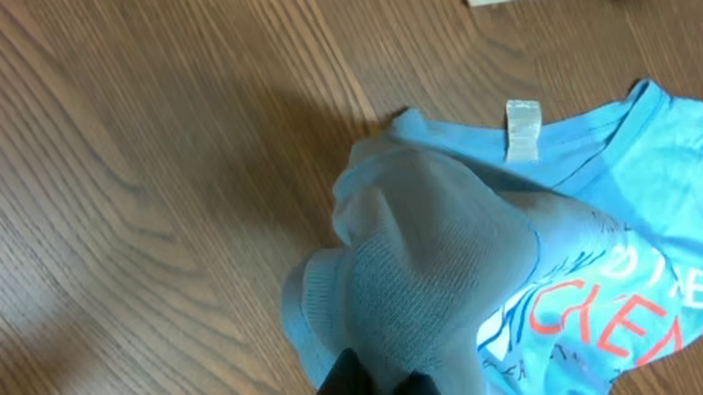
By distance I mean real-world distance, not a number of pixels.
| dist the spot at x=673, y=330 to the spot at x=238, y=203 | 35.1 centimetres |
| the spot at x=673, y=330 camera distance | 37.7 centimetres |
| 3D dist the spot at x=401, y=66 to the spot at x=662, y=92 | 21.4 centimetres |
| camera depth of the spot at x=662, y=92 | 37.8 centimetres |
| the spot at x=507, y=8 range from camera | 35.7 centimetres |
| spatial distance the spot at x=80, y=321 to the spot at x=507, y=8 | 37.1 centimetres |
